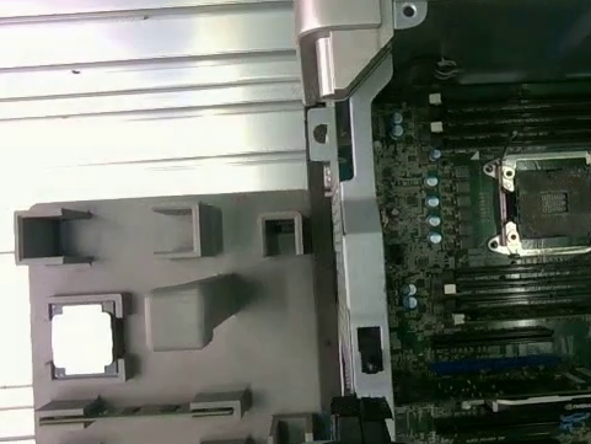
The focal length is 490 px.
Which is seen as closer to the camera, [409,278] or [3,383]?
[409,278]

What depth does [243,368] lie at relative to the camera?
14.42 inches

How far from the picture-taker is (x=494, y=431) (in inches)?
13.37

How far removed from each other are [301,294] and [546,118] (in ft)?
0.738

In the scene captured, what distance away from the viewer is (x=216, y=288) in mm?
305

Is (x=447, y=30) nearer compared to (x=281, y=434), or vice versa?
(x=447, y=30)

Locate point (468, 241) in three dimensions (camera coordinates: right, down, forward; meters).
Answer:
(0.126, 0.014, 0.344)

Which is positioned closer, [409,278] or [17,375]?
[409,278]

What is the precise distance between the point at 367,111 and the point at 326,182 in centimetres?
12.7

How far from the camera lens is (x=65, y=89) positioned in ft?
1.281

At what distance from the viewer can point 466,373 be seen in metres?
0.327

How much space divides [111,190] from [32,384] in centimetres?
16.0

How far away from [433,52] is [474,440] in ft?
0.890

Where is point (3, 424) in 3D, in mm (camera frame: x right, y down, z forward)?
(-223, 155, 381)

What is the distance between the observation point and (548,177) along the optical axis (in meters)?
0.346

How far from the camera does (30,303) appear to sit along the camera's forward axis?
1.238 ft

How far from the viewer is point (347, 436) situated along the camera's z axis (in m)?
0.132
